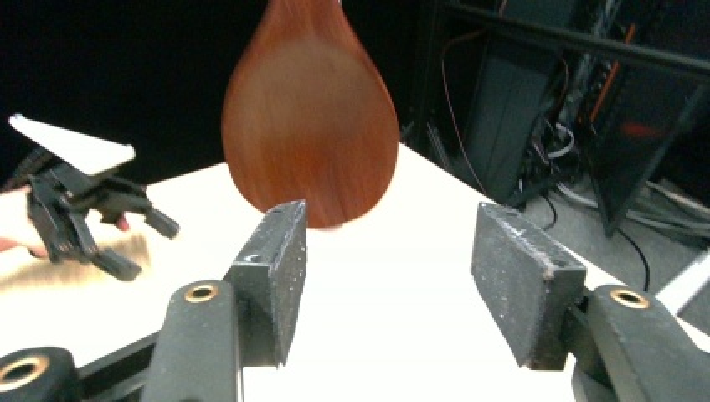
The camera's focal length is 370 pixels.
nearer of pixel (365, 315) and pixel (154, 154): Pixel (365, 315)
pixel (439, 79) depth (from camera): 133.9 cm
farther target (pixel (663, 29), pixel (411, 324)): Pixel (663, 29)
